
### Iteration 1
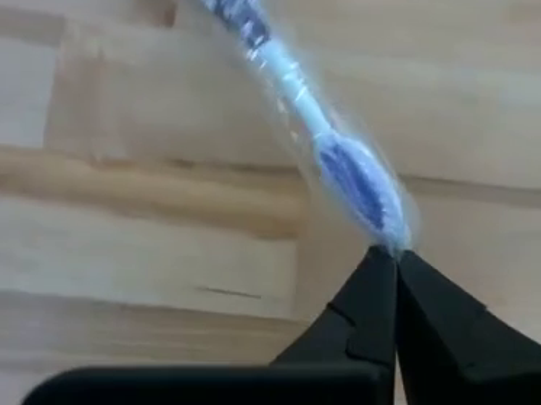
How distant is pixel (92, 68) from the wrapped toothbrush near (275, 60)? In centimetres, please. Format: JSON {"answer_cm": 6.1}

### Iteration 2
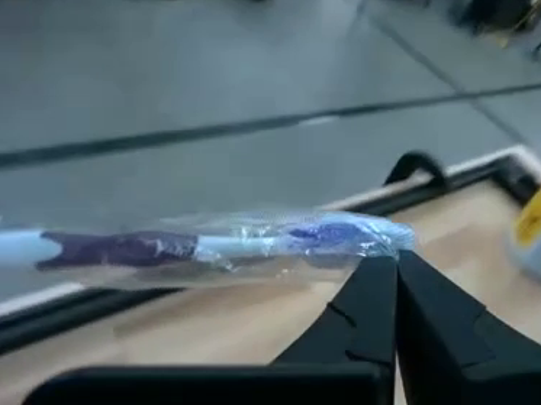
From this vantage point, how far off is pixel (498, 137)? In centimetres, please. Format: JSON {"answer_cm": 269.4}
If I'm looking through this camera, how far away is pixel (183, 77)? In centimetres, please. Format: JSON {"answer_cm": 230.3}
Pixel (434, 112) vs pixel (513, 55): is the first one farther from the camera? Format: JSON {"answer": false}

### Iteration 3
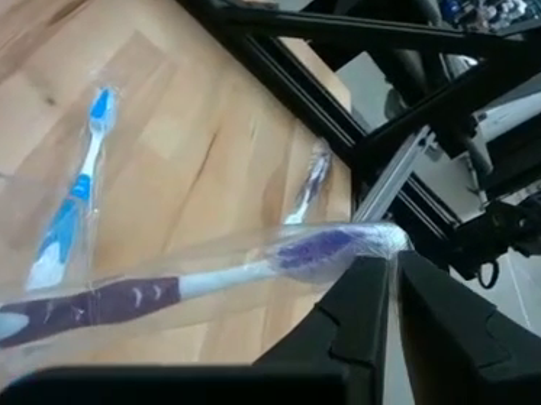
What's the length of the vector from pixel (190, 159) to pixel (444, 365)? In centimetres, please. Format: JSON {"answer_cm": 31.3}
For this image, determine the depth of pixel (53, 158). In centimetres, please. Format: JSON {"answer_cm": 28.4}
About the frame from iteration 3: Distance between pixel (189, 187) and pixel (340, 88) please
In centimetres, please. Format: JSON {"answer_cm": 37.5}
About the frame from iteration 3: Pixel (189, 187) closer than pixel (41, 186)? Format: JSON {"answer": false}
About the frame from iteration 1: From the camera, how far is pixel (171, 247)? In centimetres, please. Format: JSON {"answer_cm": 15.8}
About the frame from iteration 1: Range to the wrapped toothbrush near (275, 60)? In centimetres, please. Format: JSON {"answer_cm": 14.7}
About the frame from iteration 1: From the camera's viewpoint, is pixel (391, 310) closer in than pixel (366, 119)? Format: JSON {"answer": true}
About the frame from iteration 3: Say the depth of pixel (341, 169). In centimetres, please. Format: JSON {"answer_cm": 54.0}
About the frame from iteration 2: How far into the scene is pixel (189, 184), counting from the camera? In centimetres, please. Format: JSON {"answer_cm": 181.0}
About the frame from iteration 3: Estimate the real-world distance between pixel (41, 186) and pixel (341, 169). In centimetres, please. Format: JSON {"answer_cm": 33.8}
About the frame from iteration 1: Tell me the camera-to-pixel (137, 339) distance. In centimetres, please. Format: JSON {"answer_cm": 15.8}
